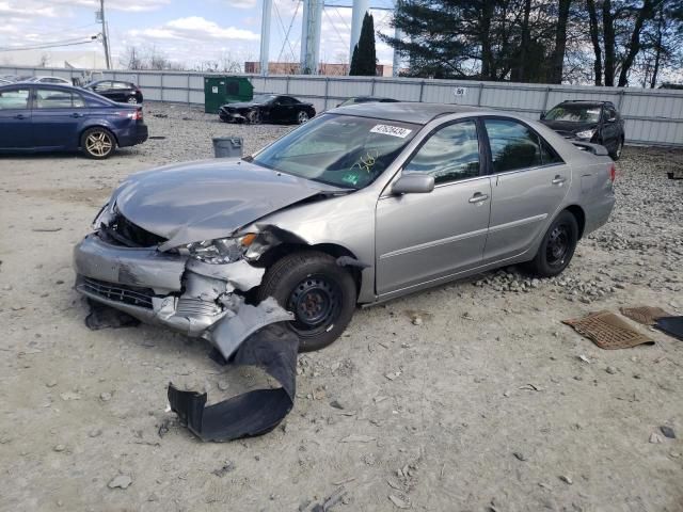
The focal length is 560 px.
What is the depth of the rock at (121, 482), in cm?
252.1
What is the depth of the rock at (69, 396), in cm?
313.3
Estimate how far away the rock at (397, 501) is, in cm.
251.8
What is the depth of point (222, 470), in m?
2.648
